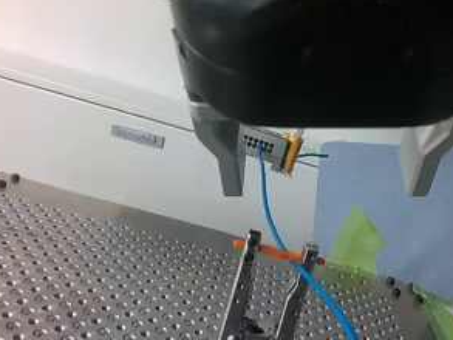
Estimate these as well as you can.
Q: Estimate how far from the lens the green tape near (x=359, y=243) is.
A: 64.1 centimeters
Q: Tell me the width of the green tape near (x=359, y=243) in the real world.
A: 6.6 centimeters
